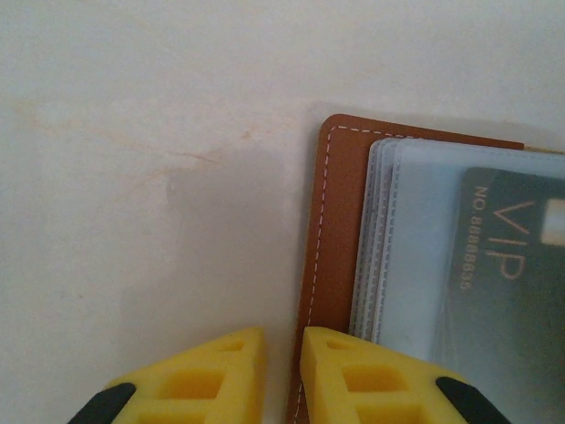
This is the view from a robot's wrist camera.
Q: Depth reading at the dark grey credit card located at (516, 265)? A rough figure will do.
A: About 9 cm
Q: Depth reading at the card holder located at (338, 220)? A rough figure will do.
A: About 9 cm
Q: Checking: how far is the spot at (294, 280) from my camera right now? A rough figure will do.
A: About 9 cm
Q: Estimate the distance between the camera and the spot at (36, 295). A rough figure will do.
A: About 8 cm
Q: which is nearer, the spot at (405, 45) or the spot at (373, 379)
A: The spot at (373, 379)
Q: Give me the range from the camera to the spot at (87, 31). A rough figure will do.
A: About 8 cm
Q: How far into the scene is the spot at (512, 252), counting from the camera? A rough figure will do.
A: About 8 cm
